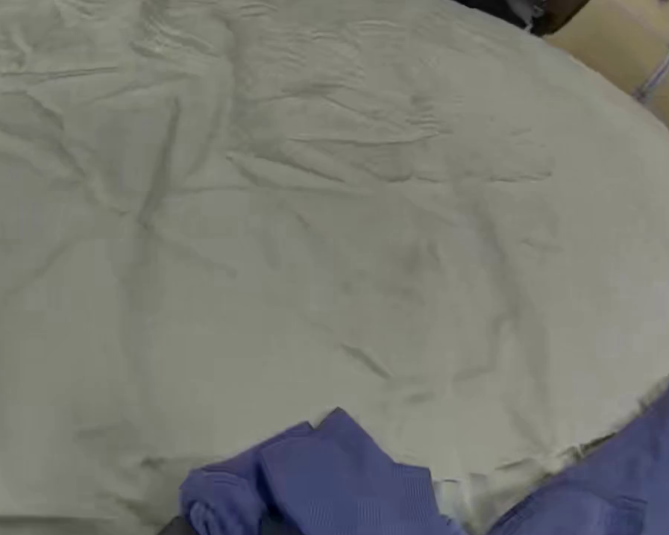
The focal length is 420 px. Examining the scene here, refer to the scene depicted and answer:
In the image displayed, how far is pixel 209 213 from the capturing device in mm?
171

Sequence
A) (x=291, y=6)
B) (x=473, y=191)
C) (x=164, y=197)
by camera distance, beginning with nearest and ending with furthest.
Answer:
1. (x=164, y=197)
2. (x=473, y=191)
3. (x=291, y=6)

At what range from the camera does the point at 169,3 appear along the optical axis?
0.308 m

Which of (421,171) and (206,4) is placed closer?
(421,171)

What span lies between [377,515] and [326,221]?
0.410ft

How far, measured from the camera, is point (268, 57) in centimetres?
27.8

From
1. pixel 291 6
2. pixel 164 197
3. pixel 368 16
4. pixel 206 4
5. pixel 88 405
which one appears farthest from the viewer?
pixel 368 16

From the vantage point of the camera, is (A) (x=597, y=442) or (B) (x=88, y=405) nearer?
(B) (x=88, y=405)

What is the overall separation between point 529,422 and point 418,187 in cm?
13.2

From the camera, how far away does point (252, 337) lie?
143mm

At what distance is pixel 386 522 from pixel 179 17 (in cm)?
35.6

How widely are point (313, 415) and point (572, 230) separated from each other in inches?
9.56

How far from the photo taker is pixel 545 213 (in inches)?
10.86

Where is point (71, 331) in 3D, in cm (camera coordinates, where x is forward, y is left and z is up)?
(12.0, 8.6, -1.9)

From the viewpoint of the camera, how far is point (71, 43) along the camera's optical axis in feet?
0.753

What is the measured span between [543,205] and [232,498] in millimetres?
277

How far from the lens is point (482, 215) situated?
24.1 centimetres

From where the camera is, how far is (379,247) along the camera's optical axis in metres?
0.193

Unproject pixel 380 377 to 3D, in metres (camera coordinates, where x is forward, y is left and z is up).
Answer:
(0.151, -0.018, -0.039)

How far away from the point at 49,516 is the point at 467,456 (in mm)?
143

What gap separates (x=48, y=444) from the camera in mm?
97

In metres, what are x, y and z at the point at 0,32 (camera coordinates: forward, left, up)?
(0.224, 0.234, 0.195)

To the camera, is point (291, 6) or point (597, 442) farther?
point (291, 6)
